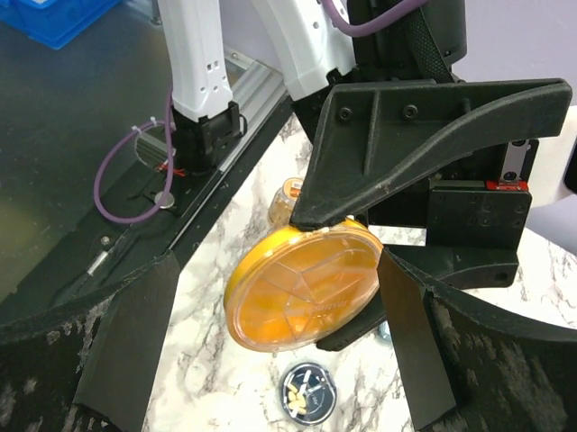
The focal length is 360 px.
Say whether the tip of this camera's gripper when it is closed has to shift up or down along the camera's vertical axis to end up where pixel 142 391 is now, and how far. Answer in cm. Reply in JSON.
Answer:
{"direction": "down", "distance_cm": 3.7}

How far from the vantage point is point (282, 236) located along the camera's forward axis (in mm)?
129

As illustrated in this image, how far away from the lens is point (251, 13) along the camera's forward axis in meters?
0.67

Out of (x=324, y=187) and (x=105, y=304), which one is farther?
(x=324, y=187)

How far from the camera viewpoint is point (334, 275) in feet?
0.50

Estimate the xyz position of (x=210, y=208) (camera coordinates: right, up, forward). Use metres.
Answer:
(-0.128, 0.015, 0.566)

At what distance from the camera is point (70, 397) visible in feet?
0.25

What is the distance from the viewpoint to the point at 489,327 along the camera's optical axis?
7.2 cm

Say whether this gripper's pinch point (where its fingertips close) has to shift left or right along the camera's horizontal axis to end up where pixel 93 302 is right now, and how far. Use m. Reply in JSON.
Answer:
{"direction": "left", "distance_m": 0.047}

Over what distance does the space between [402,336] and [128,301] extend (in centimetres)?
8.8

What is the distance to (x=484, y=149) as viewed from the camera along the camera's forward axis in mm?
183

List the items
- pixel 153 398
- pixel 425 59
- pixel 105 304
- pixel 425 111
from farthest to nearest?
pixel 153 398
pixel 425 59
pixel 425 111
pixel 105 304

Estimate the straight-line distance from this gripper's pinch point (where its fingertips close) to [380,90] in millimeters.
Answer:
92

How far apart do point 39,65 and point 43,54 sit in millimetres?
27

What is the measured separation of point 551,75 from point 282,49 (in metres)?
0.47

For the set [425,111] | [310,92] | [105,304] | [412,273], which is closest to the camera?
[105,304]

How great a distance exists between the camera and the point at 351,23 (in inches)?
9.56

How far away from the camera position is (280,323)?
156mm

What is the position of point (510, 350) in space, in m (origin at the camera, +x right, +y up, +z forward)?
(0.038, -0.023, 0.060)

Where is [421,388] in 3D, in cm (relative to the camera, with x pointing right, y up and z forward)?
(3.8, -5.0, 10.2)

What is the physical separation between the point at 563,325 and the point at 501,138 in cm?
66.7

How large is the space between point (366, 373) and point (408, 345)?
43.7 cm

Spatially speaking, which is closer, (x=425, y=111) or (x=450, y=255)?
(x=425, y=111)

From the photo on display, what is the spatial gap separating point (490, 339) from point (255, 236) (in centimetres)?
50.2

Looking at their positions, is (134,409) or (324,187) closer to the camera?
(134,409)

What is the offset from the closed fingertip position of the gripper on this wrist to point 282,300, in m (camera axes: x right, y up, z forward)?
(0.003, -0.015, 0.001)

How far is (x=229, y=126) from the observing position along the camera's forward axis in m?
0.48
